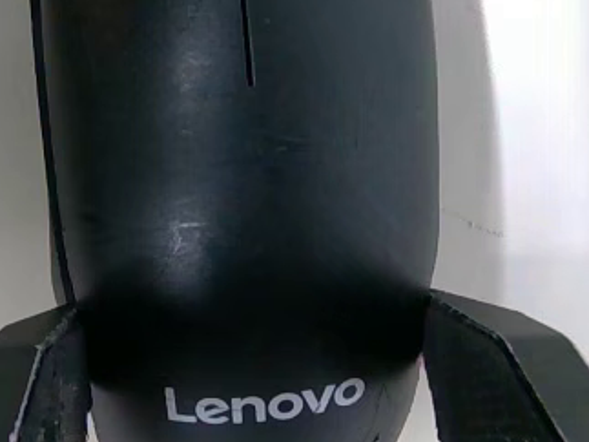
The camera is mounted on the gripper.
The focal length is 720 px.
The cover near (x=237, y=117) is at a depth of 87mm.
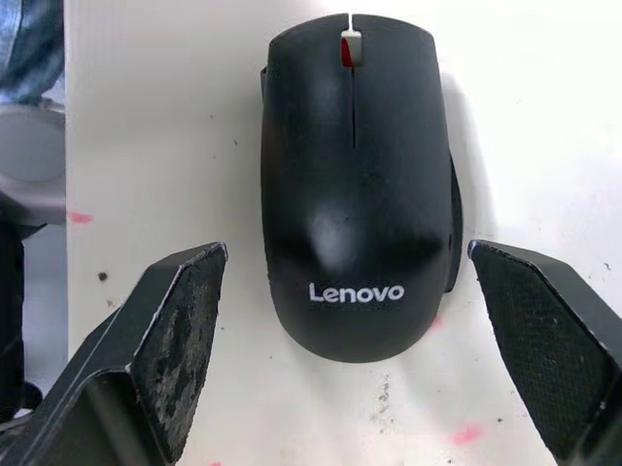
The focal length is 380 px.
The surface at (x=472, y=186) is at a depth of 139mm.
